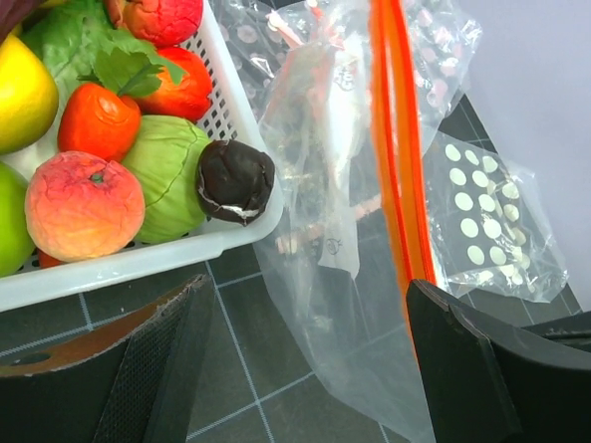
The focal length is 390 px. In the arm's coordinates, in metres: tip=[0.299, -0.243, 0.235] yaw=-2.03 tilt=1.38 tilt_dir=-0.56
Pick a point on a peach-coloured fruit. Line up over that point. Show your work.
Peach-coloured fruit: pixel (84, 204)
Going straight down, the gripper lands at: (189, 371)
Gap right in the picture ≈ -0.091 m
Gap up in the picture ≈ 0.061 m
Picture right, in the arm's axes = (cos(yaw), sin(yaw)) = (cos(-2.03), sin(-2.03)) = (-0.443, -0.896)
Picture up, in the arm's axes = (-sin(yaw), cos(yaw)) = (0.896, -0.443)
Move = gap right × picture right + gap up × picture up = -0.091 × (-0.443, -0.896) + 0.061 × (0.896, -0.443) = (0.095, 0.055) m
New position = tip + move = (0.299, -0.243) + (0.095, 0.055) = (0.394, -0.188) m
Length of the move = √(0.095² + 0.055²) = 0.110 m
Already lined up (within 0.02 m)? 0.110 ≥ 0.02, so no
